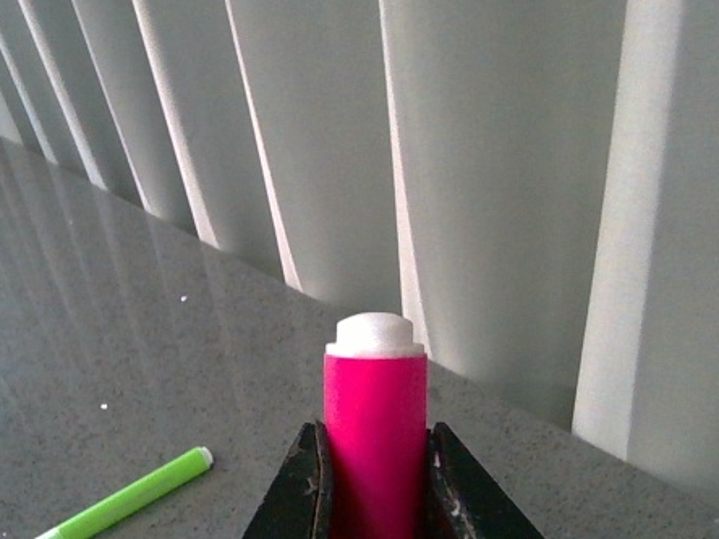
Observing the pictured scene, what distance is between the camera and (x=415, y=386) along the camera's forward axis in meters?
0.09

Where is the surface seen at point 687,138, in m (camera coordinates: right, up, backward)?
(0.128, 0.051, -0.267)

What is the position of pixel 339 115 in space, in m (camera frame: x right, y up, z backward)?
(-0.015, 0.110, -0.467)

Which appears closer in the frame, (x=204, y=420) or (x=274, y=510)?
(x=274, y=510)

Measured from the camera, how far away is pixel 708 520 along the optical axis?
1.119ft

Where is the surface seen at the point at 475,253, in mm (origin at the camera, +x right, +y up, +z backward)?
(73, 10, -421)

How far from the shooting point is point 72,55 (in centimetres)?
75.3

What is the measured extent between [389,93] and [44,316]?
1.327 ft

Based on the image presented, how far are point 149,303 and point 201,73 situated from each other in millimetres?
212

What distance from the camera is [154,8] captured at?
0.53 m

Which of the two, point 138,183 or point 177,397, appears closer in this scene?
point 177,397

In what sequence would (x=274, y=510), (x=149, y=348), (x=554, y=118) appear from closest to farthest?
1. (x=274, y=510)
2. (x=554, y=118)
3. (x=149, y=348)

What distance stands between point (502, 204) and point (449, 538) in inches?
13.48

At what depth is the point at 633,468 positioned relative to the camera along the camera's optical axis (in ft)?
1.23

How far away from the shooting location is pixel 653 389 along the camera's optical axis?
34.3cm

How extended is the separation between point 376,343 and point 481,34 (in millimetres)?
301

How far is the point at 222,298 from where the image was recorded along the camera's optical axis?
1.912 feet

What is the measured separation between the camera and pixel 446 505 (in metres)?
0.08

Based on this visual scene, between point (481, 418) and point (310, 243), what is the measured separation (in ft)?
0.68

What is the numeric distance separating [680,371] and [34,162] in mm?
989

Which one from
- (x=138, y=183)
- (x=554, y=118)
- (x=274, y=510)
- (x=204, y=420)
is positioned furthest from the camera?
(x=138, y=183)

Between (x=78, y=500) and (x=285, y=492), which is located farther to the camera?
(x=78, y=500)

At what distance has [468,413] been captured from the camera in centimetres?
42.7
